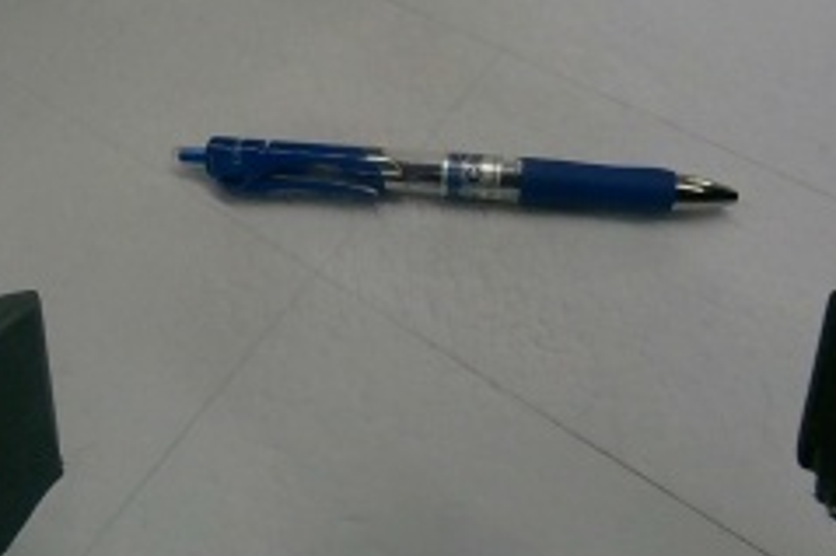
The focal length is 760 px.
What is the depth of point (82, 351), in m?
0.198
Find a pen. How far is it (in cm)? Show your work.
Position in the image: (260, 169)
Endpoints: (182, 162), (737, 197)
Span in pixels = √((737 − 182)² + (197 − 162)²) = 556 px
True span ≈ 15.1 cm
Distance = focal length × true span / span in pixels = 760 × 15.1 / 556 = 20.6 cm
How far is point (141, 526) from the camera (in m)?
0.175
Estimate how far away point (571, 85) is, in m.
0.223
